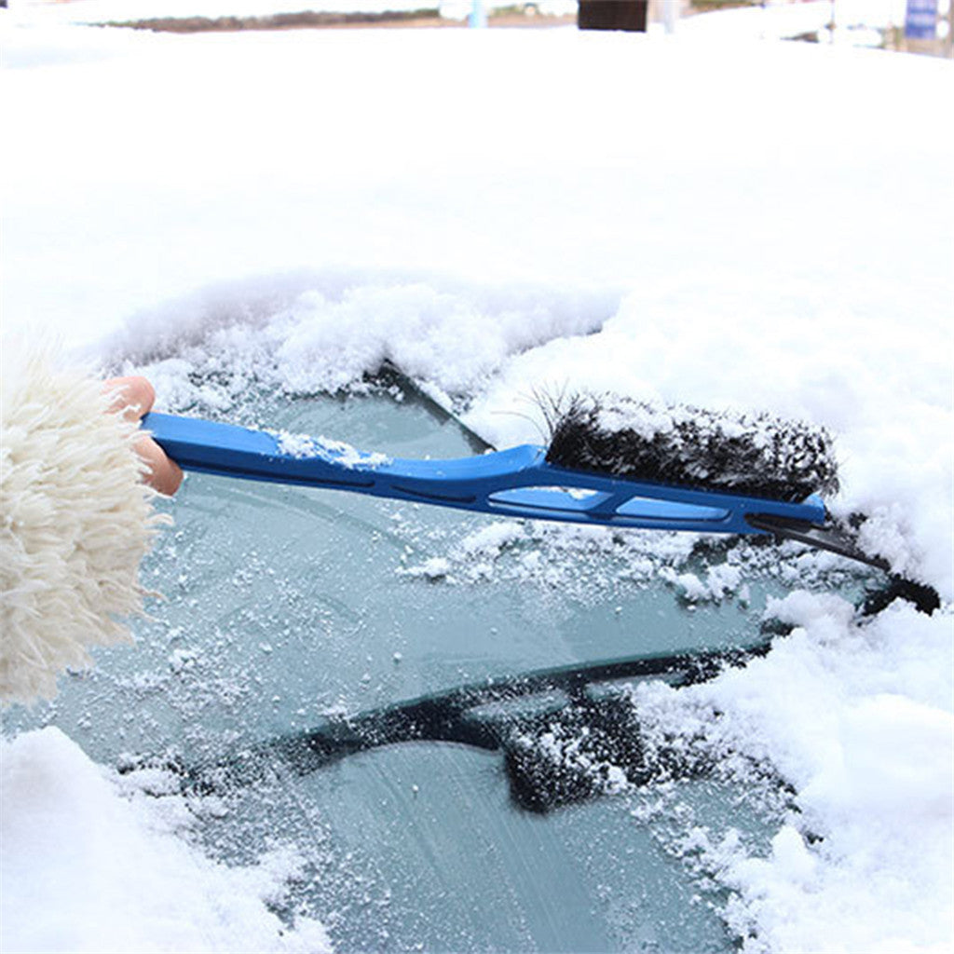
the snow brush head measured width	0.041 m
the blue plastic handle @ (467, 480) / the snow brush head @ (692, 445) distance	0.125 m
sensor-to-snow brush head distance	1.043 m
